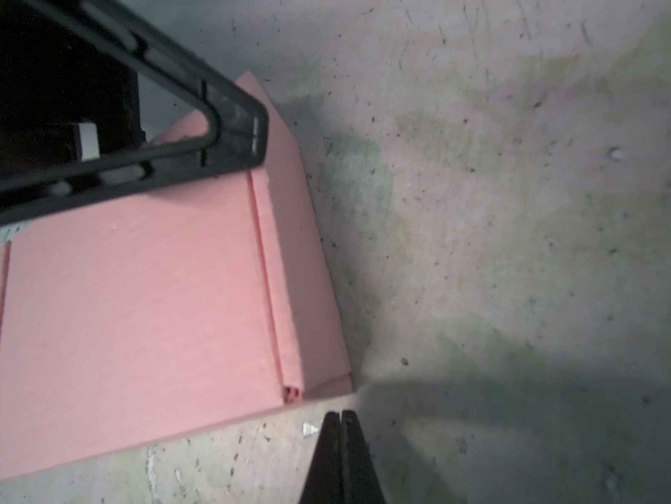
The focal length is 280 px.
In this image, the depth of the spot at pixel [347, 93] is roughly 136 millimeters.
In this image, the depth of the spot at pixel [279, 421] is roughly 112 millimeters.
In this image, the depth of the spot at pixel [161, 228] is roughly 99 millimeters.
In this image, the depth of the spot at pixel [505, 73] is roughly 110 millimeters.
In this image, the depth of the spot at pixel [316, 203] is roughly 129 millimeters.
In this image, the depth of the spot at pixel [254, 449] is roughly 114 millimeters.
